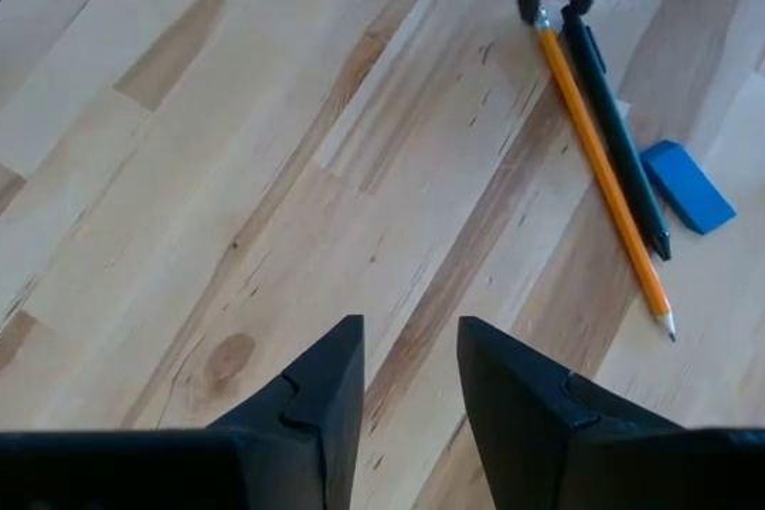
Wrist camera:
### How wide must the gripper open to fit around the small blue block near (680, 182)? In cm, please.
Approximately 2.2cm.

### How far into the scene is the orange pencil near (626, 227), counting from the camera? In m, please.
Approximately 0.225m.

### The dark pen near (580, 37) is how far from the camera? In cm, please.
Approximately 24.5cm.

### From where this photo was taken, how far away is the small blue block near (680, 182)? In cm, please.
Approximately 22.4cm.

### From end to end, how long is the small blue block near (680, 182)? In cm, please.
Approximately 4.8cm.

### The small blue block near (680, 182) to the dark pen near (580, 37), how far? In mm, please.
Approximately 93mm.

